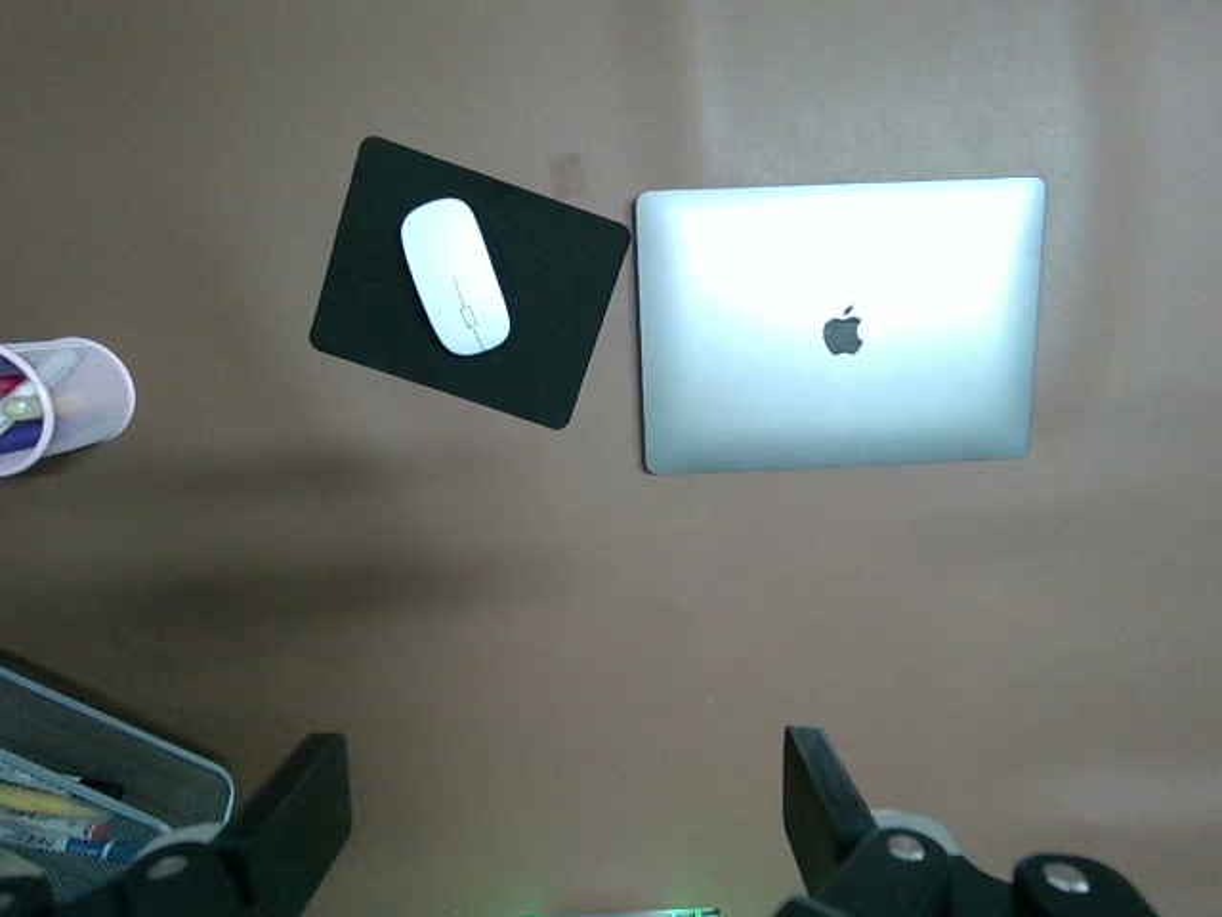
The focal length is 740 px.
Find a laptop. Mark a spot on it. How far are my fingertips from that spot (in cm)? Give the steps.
Where the fingertips would meet: pixel (570, 746), depth ≈ 16.4 cm
Laptop: pixel (829, 325), depth ≈ 55.6 cm
Forward = object depth - fingertip depth = 55.6 - 16.4 = 39.2 cm
Right of the fingertips ≈ 17.0 cm
Down from the fingertips ≈ -16.8 cm
Distance = √(forward² + right² + down²) = √(39.2² + 17.0² + (-16.8)²) = 45.9 cm
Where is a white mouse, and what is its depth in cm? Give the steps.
Position in the image: (443, 239)
Opposite edges: (429, 204), (480, 352)
Apparent size = √((480 - 429)² + (352 - 204)²) = 157 px
Actual size ≈ 11.0 cm
Depth = focal length · actual size / apparent size = 740 · 11.0 / 157 = 51.8 cm
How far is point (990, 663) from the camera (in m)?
0.621
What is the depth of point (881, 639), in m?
0.615
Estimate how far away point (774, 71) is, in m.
0.525
